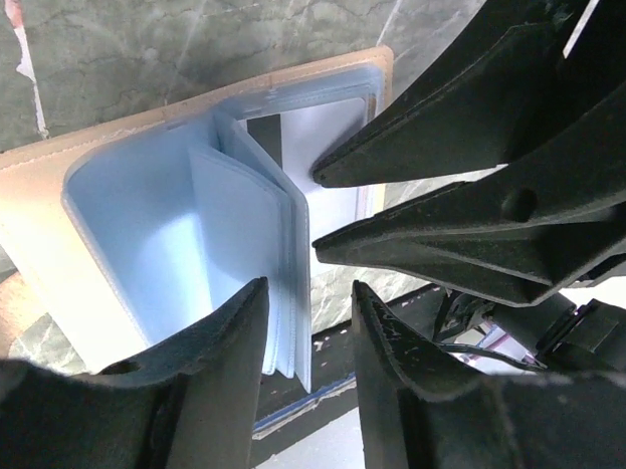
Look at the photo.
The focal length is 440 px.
deeper of the spot at [456, 65] and the spot at [442, 16] = spot at [442, 16]
the spot at [26, 110] vs the spot at [351, 438] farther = spot at [351, 438]
measured depth of the spot at [115, 326] (centimetres) = 19
